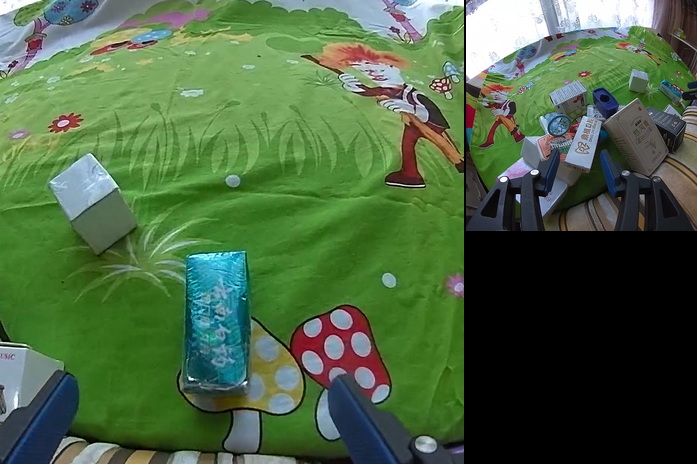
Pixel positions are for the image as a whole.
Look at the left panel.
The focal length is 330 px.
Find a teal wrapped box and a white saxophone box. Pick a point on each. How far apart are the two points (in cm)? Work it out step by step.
Teal wrapped box: pixel (218, 323), depth ≈ 15.0 cm
White saxophone box: pixel (1, 385), depth ≈ 13.4 cm
Gap in the image plane ≈ 11.1 cm
Depth gap = 15.0 - 13.4 = 1.6 cm
Total distance = sqrt(gap in the image plane^2 + depth gap^2) = sqrt(11.1^2 + 1.6^2) = 11.2 cm
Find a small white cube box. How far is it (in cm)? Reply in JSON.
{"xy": [91, 208], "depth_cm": 17.0}
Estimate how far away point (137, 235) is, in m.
0.208
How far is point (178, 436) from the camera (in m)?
0.156
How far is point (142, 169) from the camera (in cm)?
23.2
